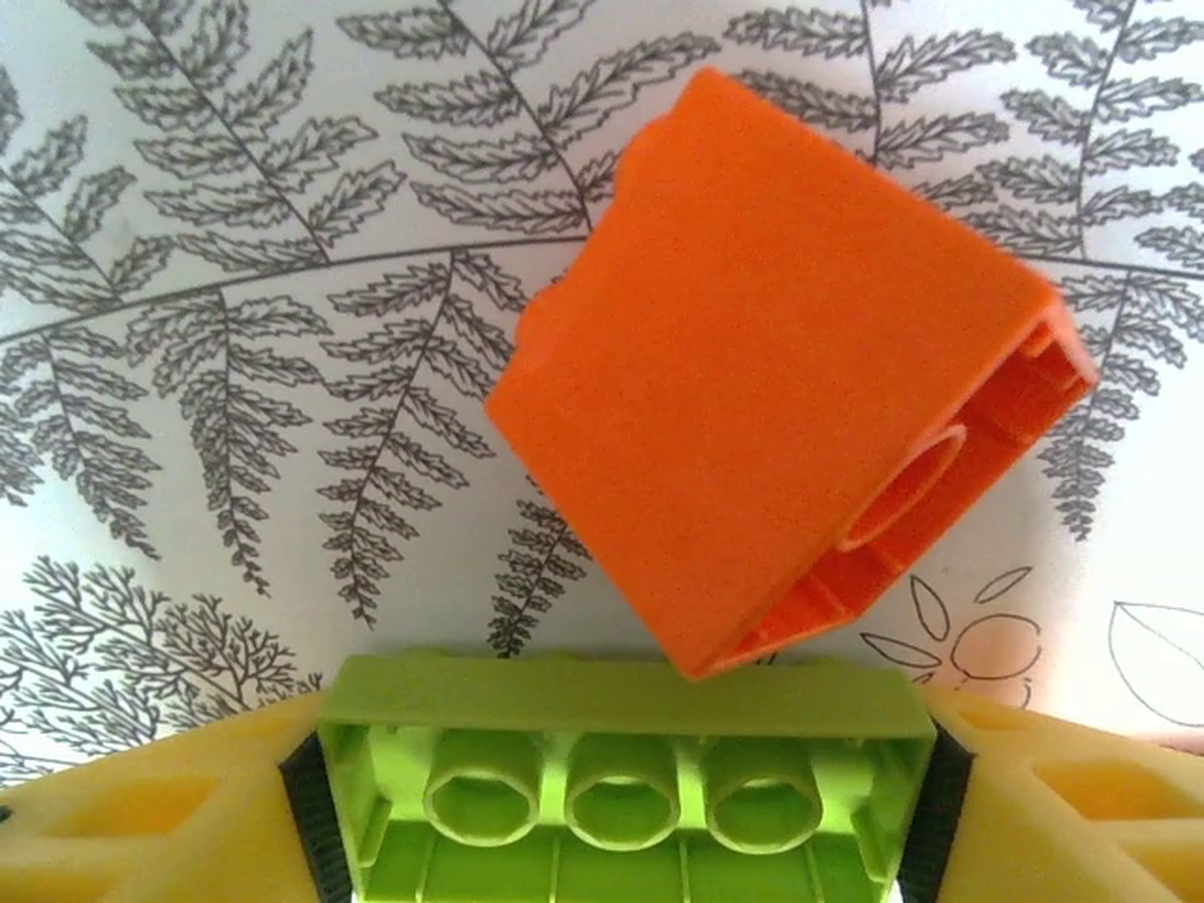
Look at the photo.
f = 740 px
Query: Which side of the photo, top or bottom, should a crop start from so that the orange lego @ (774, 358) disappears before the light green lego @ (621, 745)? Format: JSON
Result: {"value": "top"}
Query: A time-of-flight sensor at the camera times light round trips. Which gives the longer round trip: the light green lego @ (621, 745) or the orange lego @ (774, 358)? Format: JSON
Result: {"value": "the light green lego"}
